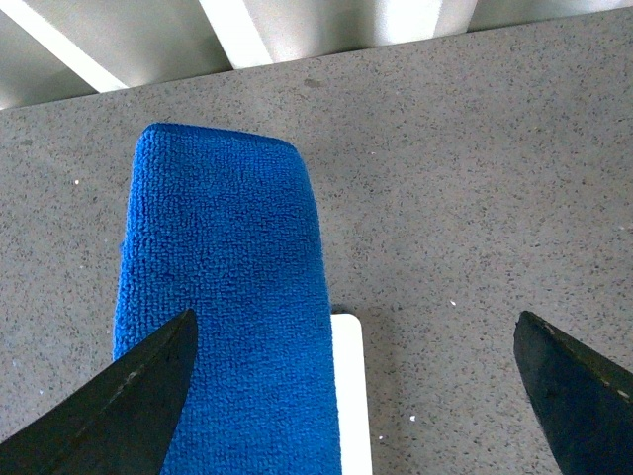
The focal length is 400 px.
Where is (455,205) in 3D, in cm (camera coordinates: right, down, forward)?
(11.0, -3.0, 31.1)

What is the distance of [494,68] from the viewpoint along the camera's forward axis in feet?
1.096

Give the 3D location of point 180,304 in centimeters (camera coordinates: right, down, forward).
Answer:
(-5.2, 2.3, 15.0)

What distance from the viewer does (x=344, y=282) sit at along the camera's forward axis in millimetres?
307

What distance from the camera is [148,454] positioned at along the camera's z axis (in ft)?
0.260

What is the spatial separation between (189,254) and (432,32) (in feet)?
0.991

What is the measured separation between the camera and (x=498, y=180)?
1.020ft

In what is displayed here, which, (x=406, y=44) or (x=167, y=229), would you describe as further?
(x=406, y=44)

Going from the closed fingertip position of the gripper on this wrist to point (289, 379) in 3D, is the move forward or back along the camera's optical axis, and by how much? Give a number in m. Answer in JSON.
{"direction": "forward", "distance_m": 0.057}

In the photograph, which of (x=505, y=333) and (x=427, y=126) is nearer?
(x=505, y=333)

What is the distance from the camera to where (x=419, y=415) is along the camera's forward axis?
27.8 centimetres

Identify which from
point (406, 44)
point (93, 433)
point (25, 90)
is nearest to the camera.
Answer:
point (93, 433)

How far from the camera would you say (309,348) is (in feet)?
0.545

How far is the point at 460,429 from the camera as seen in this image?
0.894ft

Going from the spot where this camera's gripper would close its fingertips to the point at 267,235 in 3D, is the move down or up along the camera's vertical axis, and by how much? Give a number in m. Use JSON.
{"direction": "up", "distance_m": 0.025}

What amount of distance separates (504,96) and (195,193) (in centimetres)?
28.2

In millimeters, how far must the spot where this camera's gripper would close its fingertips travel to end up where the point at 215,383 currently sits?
73

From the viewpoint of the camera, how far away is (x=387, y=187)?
1.054 feet

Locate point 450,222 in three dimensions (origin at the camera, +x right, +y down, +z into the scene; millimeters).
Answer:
(105, -17, 308)

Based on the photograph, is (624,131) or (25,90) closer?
(624,131)

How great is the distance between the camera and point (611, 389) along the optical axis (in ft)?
0.236

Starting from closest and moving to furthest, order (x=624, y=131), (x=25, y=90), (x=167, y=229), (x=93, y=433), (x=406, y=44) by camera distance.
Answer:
(x=93, y=433), (x=167, y=229), (x=624, y=131), (x=406, y=44), (x=25, y=90)

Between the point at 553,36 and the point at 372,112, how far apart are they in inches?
6.59

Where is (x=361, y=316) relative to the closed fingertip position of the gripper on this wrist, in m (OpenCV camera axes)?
(0.026, 0.033, 0.198)

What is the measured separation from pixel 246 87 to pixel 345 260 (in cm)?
18.6

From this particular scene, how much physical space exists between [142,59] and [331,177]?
0.680 ft

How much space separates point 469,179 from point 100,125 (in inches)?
13.28
